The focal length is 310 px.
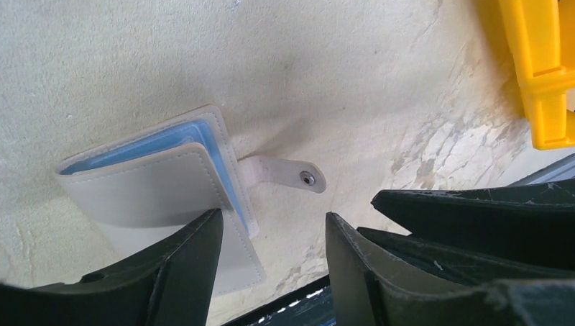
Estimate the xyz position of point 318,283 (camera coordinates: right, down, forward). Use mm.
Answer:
(30, 117, 300)

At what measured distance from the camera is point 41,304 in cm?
4.2

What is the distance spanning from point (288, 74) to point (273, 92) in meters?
0.014

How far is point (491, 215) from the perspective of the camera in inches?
4.93

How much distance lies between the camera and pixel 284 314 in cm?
28.9

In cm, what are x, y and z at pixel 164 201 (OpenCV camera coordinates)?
(-5.6, 1.7, 13.9)

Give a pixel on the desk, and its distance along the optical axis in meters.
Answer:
[339, 78], 0.202 meters

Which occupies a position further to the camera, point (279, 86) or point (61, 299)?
point (279, 86)

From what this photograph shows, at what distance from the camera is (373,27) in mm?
197

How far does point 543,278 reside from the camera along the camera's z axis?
0.097 m

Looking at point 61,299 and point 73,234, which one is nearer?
point 61,299

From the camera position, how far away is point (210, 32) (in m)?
0.152

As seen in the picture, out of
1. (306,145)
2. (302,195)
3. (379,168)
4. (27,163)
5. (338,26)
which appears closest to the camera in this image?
(27,163)

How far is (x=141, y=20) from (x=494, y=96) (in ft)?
1.051

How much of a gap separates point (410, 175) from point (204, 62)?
0.221 metres

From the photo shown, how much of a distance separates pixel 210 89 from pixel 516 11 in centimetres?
21.2

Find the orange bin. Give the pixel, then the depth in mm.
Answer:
(530,64), 245 mm

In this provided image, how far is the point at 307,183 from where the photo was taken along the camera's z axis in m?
0.182

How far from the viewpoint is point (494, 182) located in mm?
402
